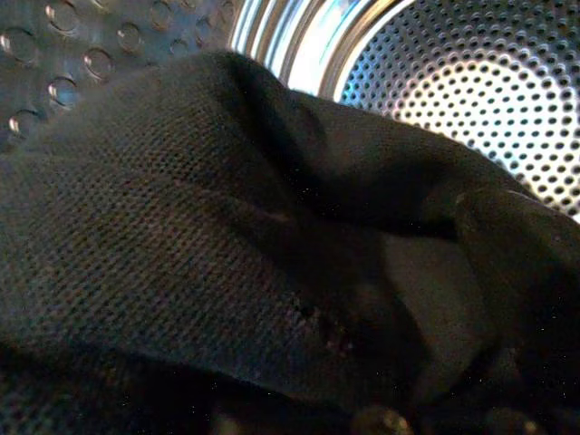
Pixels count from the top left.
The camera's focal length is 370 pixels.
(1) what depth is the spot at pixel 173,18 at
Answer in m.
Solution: Approximately 0.340 m.
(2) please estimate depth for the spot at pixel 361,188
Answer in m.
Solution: Approximately 0.090 m.
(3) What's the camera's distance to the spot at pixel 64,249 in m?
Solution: Approximately 0.053 m.
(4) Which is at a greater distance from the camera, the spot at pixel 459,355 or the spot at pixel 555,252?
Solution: The spot at pixel 459,355.
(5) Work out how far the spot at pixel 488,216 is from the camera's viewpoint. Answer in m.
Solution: Approximately 0.080 m.
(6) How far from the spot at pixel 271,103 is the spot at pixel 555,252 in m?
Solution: Approximately 0.061 m.
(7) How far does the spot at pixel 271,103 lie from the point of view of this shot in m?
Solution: Approximately 0.078 m.
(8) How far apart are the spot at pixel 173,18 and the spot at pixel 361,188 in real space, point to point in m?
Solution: Approximately 0.331 m.
